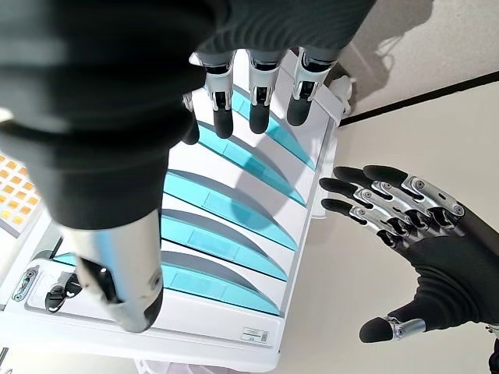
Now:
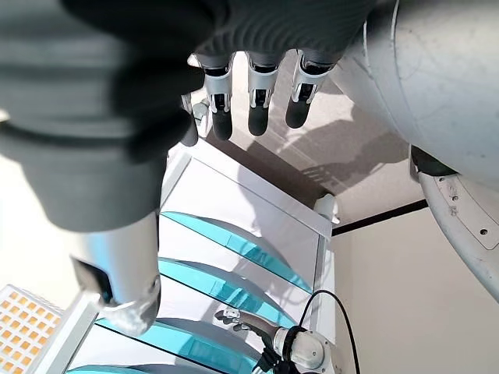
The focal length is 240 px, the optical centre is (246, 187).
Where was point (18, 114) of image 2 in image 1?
on the gripper
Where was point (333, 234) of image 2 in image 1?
[336, 125]
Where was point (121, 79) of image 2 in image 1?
on the gripper
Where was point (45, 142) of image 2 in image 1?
on the gripper
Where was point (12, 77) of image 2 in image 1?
on the gripper
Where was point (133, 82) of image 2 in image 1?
on the gripper
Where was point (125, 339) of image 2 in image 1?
hidden
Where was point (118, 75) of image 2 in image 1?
on the gripper
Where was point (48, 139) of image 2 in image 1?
on the gripper
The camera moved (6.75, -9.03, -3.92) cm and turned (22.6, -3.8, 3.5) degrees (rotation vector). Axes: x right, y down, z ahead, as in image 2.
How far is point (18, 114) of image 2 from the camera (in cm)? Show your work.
Match in image 1: it moves with the camera, so can't triangulate
Depth by eye ≈ 4.2 cm
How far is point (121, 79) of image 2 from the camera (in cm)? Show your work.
Match in image 1: it moves with the camera, so can't triangulate
Depth by eye ≈ 4.3 cm
